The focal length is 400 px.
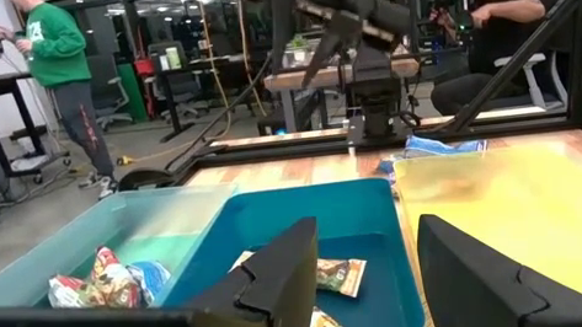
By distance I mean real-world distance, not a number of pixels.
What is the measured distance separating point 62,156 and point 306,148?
398.2 cm

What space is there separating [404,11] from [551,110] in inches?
21.03

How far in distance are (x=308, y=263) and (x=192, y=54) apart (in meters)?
4.76

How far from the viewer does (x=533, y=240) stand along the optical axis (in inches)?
15.29

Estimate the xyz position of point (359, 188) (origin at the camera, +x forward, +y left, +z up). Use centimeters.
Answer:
(45.9, -8.1, -2.9)

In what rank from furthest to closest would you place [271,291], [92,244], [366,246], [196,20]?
[196,20]
[92,244]
[366,246]
[271,291]

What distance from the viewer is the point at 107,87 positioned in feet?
15.77

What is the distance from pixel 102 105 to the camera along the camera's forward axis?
4.88 m

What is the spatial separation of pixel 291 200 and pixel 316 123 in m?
2.35

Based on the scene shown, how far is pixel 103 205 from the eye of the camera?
548 mm

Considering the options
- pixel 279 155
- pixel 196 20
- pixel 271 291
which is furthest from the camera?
pixel 196 20

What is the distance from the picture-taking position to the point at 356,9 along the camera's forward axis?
0.39m

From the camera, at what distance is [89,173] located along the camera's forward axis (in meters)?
3.90

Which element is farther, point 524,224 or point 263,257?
point 524,224

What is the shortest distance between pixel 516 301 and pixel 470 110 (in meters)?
0.72

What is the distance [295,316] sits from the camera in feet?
0.25

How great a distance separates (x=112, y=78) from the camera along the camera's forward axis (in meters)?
4.76

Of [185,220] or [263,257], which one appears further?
[185,220]

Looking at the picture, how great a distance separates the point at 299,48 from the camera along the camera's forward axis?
2.32 metres

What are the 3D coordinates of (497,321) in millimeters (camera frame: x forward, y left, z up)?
(61, -34, -26)

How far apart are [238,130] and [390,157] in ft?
10.09

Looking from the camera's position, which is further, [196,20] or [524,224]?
[196,20]

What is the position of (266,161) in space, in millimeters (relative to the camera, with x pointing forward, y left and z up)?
(797, 46, 4)
